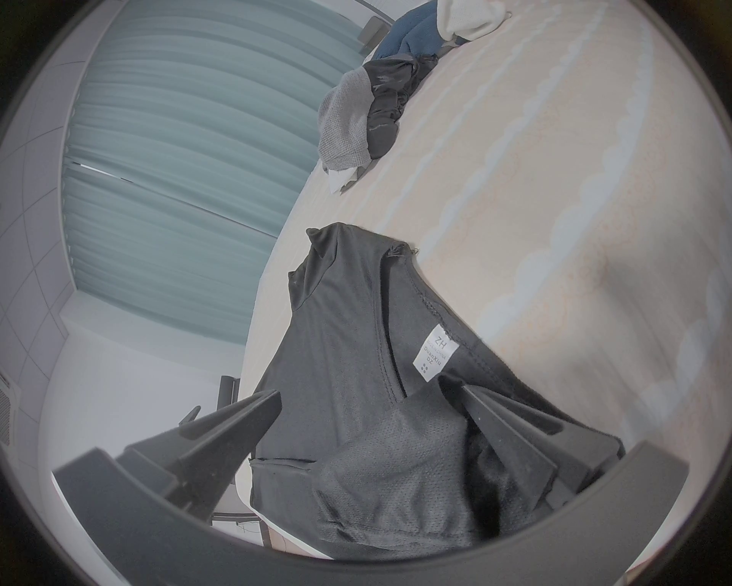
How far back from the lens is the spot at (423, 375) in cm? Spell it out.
eleven centimetres
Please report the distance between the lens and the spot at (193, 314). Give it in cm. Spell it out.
one hundred eighty centimetres
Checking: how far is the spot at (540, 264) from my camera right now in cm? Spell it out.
eight centimetres
